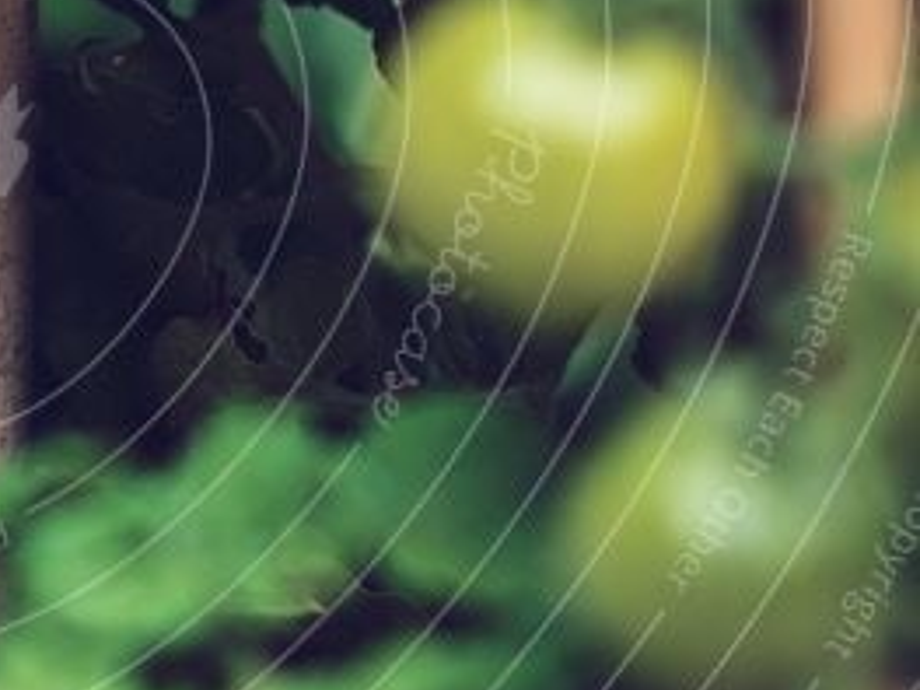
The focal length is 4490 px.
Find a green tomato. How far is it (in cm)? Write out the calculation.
Pixel: (557, 155)
Endpoints: (397, 82), (725, 232)
Apparent span = sqrt((725 - 397)^2 + (232 - 82)^2) = 361 px
Real span: about 5.6 cm
Distance = focal length * real span / apparent span = 4490 * 5.6 / 361 = 69.7 cm
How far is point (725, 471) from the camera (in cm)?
67.8
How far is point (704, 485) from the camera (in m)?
0.676
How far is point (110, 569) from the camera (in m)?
0.710
